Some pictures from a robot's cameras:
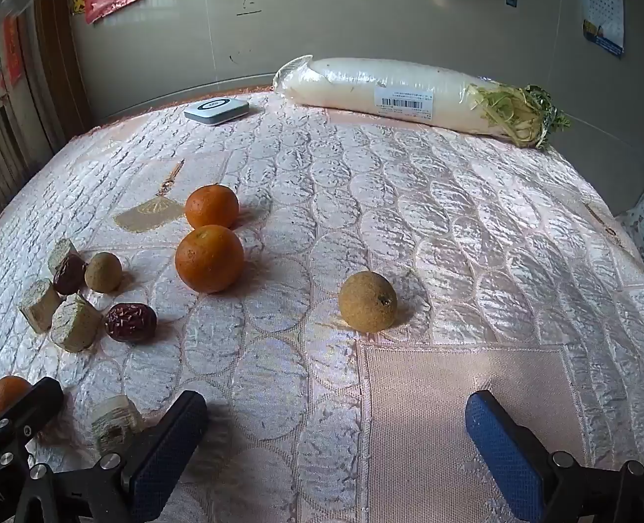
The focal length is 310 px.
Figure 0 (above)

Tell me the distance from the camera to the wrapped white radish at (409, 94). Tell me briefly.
Around 27.1 cm.
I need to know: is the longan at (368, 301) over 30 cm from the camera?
no
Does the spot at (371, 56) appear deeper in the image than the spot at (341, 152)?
yes
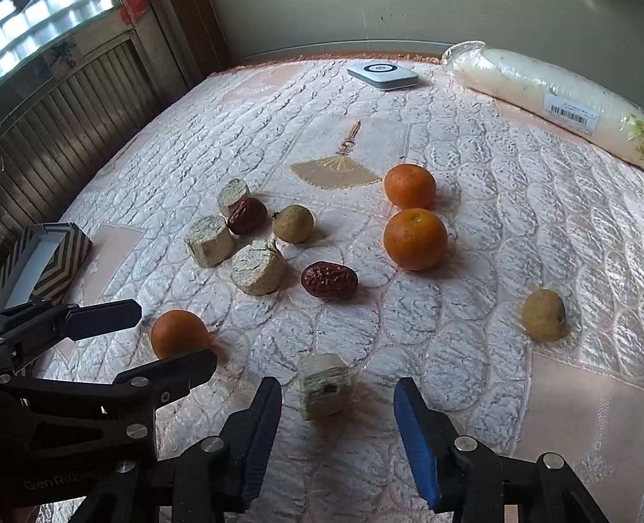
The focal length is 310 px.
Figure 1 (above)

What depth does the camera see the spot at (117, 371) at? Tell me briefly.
Roughly 16.2 cm.
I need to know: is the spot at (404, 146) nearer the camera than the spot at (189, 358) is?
no
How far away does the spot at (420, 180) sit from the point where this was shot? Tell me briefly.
Maybe 17.4 cm.
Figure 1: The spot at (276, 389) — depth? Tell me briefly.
The depth is 10.8 cm.
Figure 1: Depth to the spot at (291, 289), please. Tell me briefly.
I'd say 17.3 cm.
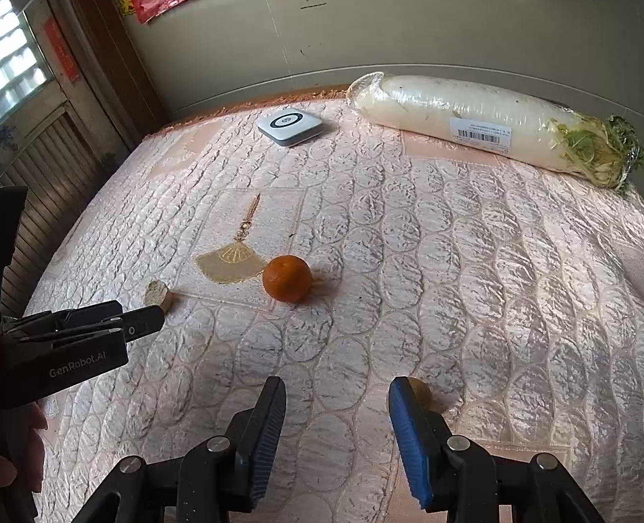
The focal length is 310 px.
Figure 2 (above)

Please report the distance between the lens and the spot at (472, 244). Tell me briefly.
Approximately 20.5 cm.
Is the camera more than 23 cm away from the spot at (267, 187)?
yes
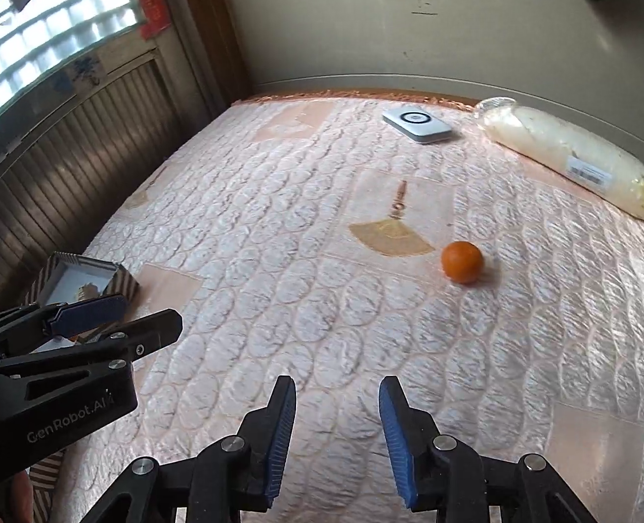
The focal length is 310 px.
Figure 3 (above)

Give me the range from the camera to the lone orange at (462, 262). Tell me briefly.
That's 20.2 cm.
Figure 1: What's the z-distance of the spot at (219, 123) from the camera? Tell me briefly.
The depth is 35.3 cm.
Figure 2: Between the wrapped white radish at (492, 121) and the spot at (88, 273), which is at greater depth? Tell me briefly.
The spot at (88, 273) is further away.
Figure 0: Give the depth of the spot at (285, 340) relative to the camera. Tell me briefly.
12.7 cm, roughly.
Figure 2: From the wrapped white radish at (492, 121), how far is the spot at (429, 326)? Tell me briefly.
Approximately 20.4 cm.
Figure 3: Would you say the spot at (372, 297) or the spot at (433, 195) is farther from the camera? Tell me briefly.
The spot at (433, 195) is further away.
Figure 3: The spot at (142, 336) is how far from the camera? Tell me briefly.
The camera is 12.3 cm from the spot at (142, 336).
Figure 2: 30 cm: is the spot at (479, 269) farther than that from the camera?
no
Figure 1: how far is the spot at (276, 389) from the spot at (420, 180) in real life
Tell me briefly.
About 14.2 cm apart.
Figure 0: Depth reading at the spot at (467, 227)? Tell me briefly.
Estimated at 17.7 cm.
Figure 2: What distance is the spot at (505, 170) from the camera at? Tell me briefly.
Somewhere near 25.0 cm.
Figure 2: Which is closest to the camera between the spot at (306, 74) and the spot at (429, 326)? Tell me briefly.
The spot at (429, 326) is nearer.
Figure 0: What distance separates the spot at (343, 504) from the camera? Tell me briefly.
Roughly 7.8 cm from the viewpoint.
